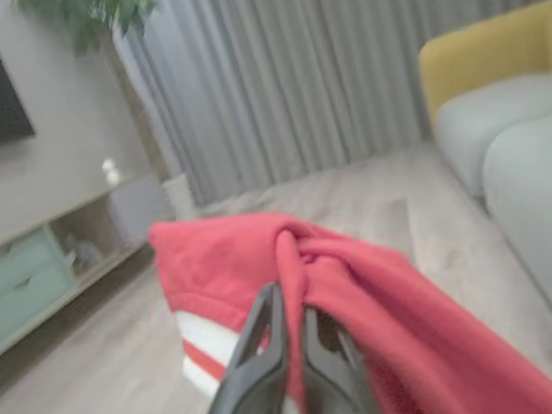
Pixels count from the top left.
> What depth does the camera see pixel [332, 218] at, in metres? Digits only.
2.25
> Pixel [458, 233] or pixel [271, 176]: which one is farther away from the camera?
pixel [271, 176]
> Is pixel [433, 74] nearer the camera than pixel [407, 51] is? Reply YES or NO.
YES
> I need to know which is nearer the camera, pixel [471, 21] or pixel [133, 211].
pixel [133, 211]
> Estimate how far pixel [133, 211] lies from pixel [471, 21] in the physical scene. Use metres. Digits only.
2.59
